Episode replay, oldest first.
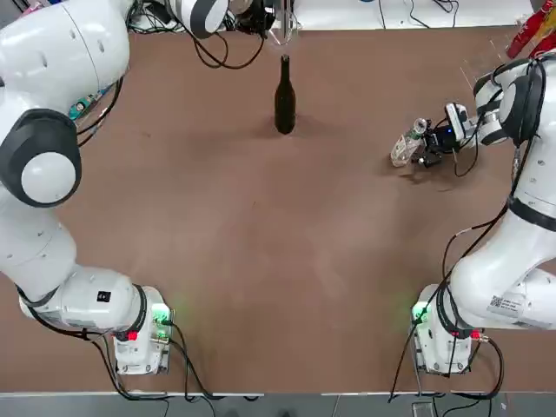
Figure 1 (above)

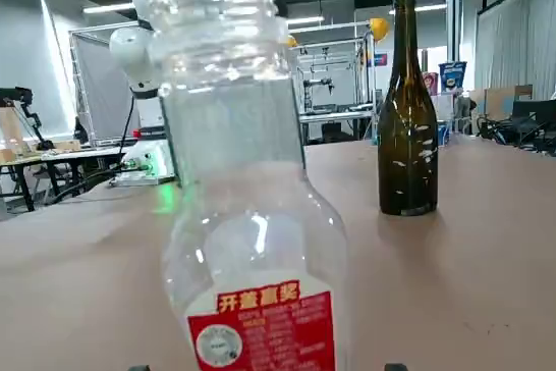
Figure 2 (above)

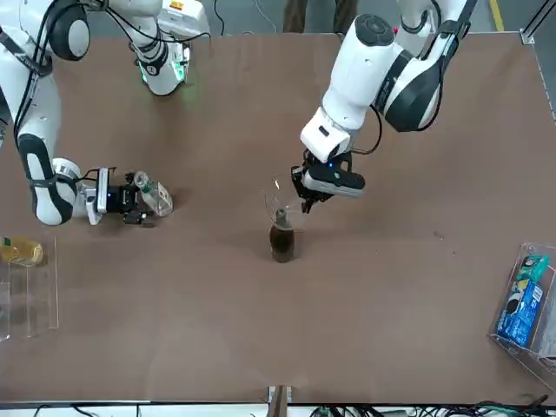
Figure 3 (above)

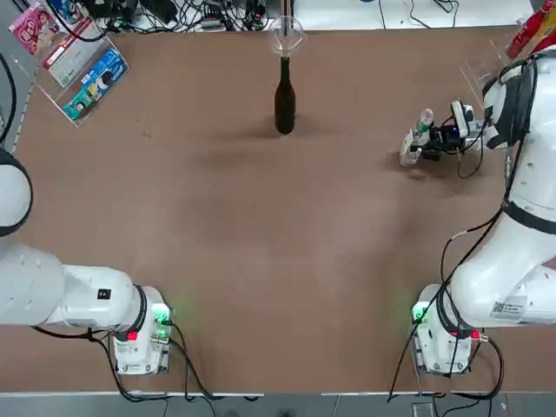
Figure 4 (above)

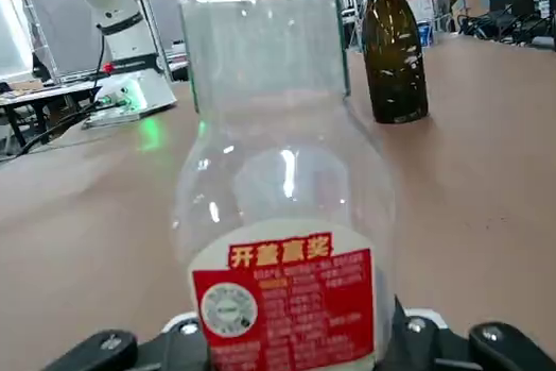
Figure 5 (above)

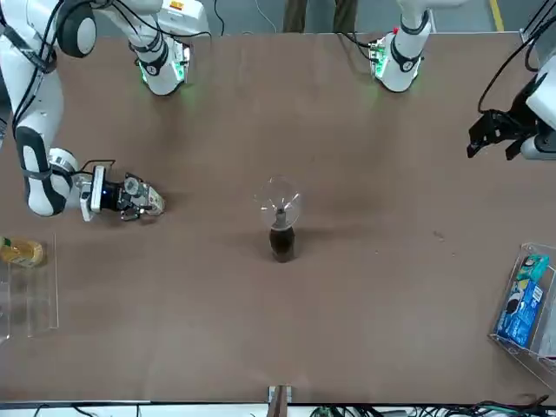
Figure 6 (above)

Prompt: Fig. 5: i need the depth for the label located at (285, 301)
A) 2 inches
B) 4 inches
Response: B) 4 inches

